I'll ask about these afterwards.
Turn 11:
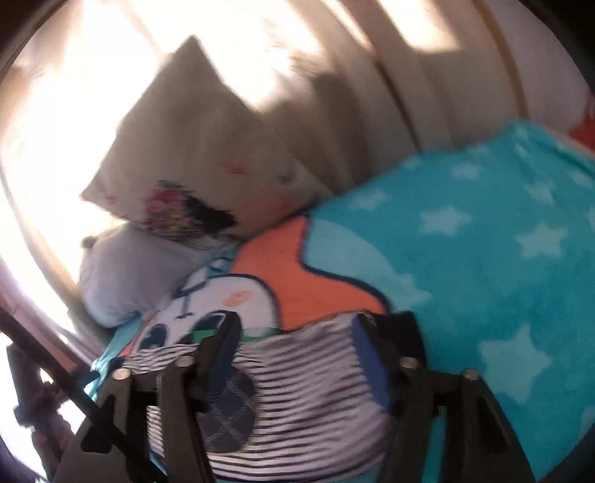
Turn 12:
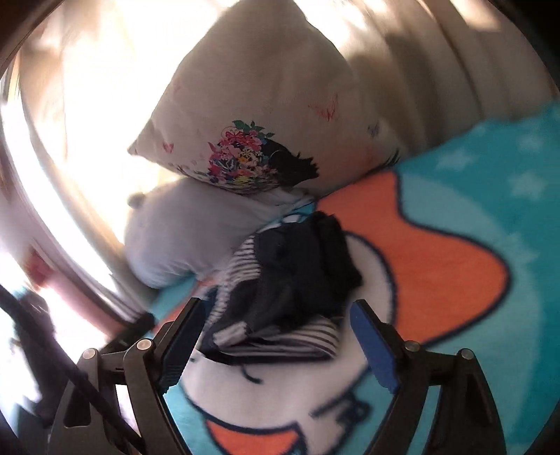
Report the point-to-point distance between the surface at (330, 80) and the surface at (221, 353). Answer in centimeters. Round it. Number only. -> 33
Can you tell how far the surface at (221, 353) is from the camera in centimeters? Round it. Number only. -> 20
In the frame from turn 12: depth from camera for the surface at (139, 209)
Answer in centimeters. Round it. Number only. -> 40
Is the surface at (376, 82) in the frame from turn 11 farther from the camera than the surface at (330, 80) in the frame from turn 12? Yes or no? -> Yes
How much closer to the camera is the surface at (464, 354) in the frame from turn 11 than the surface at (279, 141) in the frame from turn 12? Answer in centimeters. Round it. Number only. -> 15
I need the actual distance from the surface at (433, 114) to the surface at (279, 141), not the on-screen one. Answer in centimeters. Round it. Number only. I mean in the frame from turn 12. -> 27
